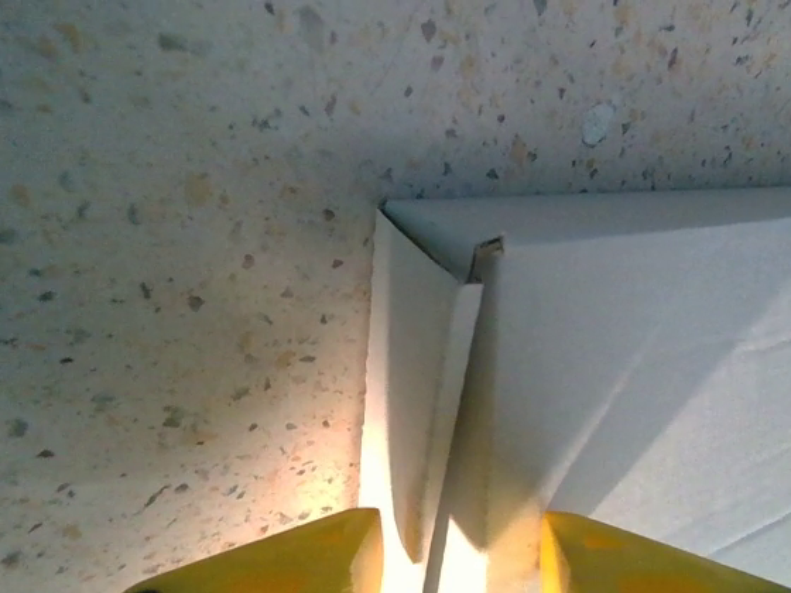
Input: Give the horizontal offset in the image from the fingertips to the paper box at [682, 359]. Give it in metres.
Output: 0.044 to the right
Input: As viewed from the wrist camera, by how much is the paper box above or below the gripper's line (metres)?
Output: 0.019 up
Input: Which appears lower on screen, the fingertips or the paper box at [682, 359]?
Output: the fingertips
